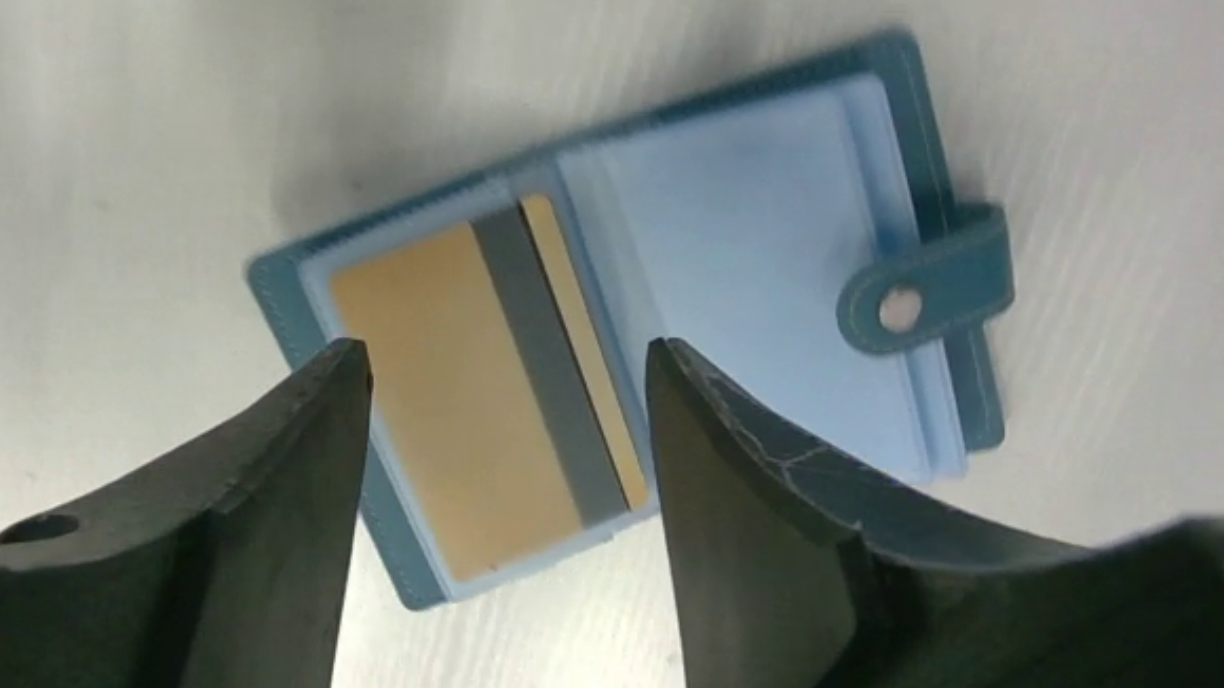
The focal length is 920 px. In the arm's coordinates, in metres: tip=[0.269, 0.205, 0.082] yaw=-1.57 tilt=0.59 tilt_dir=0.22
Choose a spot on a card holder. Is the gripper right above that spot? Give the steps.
Card holder: at (739, 222)
Spot straight below the gripper: (548, 238)
Offset right in the picture ≈ 0.042 m
Offset up in the picture ≈ 0.006 m
Picture right, in the arm's axes = (cos(yaw), sin(yaw)) = (cos(-1.57), sin(-1.57)) = (0.001, -1.000)
Picture up, in the arm's axes = (-sin(yaw), cos(yaw)) = (1.000, 0.001)
Move = offset right · picture right + offset up · picture up = 0.042 · (0.001, -1.000) + 0.006 · (1.000, 0.001) = (0.006, -0.042) m
Target = tip + move = (0.269, 0.205) + (0.006, -0.042) = (0.275, 0.163) m
Distance to move = √(0.006² + (-0.042)²) = 0.042 m
Lined up (within 0.02 m)? 0.042 ≥ 0.02, so no
